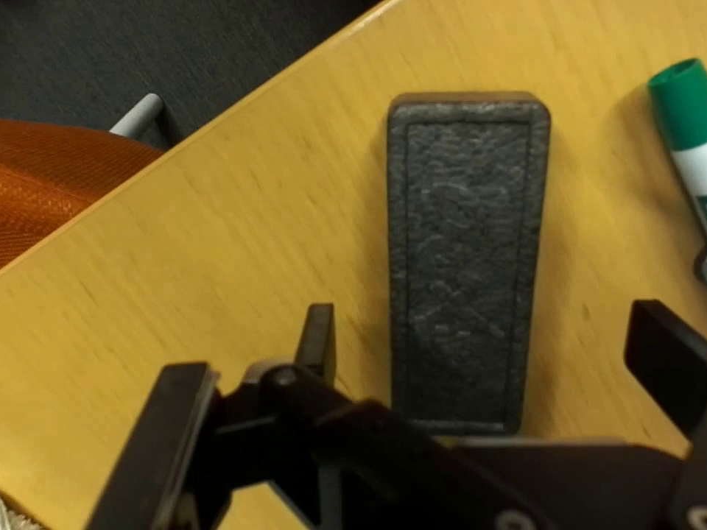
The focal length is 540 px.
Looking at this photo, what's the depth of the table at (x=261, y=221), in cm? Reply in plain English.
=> In this image, the depth of the table at (x=261, y=221) is roughly 21.7 cm.
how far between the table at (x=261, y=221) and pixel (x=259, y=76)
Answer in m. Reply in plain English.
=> The vector from the table at (x=261, y=221) to pixel (x=259, y=76) has a length of 0.811 m.
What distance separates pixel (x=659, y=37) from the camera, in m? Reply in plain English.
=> From the lens, pixel (x=659, y=37) is about 0.169 m away.
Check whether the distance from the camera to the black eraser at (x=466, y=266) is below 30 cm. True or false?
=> True
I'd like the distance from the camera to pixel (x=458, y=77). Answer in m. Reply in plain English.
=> In this image, the depth of pixel (x=458, y=77) is roughly 0.184 m.
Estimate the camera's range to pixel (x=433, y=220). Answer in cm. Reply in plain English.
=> Pixel (x=433, y=220) lies at roughly 18.5 cm from the camera.
